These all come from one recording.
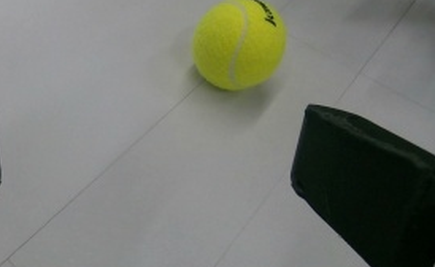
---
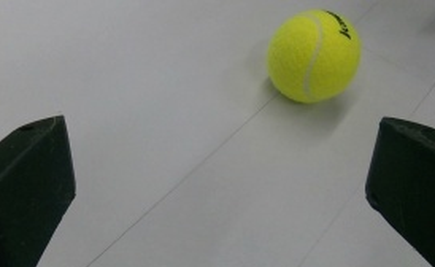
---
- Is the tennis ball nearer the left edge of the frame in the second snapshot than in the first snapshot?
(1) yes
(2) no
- (2)
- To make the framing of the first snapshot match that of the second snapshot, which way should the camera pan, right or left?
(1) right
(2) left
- (2)
